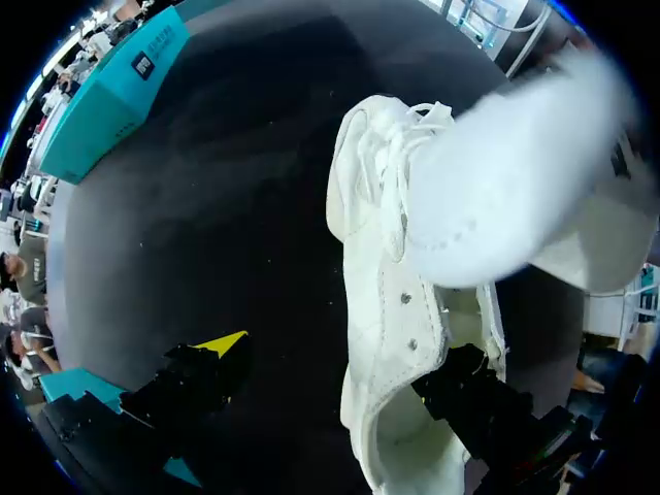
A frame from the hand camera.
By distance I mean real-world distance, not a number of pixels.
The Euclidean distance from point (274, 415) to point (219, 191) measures 0.220 metres.
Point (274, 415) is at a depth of 0.159 metres.
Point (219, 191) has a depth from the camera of 0.186 metres.
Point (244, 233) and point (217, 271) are 0.043 metres apart.
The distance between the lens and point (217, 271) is 0.177 metres.
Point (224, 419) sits 0.158 metres from the camera.
